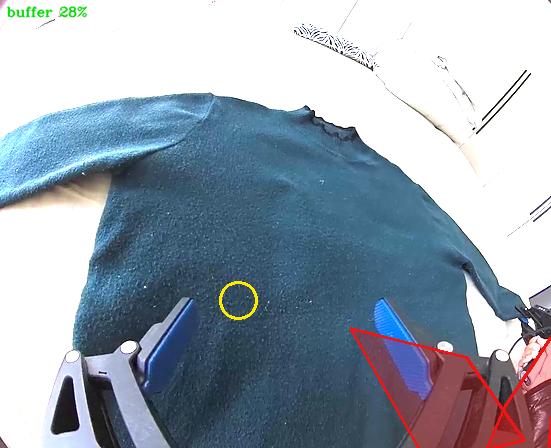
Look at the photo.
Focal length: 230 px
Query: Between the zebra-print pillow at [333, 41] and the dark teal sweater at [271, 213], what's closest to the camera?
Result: the dark teal sweater
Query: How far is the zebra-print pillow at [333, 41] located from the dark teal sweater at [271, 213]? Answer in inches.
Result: approximately 57 inches
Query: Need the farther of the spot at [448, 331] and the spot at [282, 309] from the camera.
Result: the spot at [448, 331]
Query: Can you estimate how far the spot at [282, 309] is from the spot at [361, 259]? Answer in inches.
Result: approximately 4 inches
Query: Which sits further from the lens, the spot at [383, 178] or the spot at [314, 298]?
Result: the spot at [383, 178]
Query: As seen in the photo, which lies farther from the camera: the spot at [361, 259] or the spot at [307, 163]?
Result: the spot at [307, 163]
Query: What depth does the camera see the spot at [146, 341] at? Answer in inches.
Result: approximately 3 inches
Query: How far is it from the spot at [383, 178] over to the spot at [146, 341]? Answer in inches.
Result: approximately 14 inches
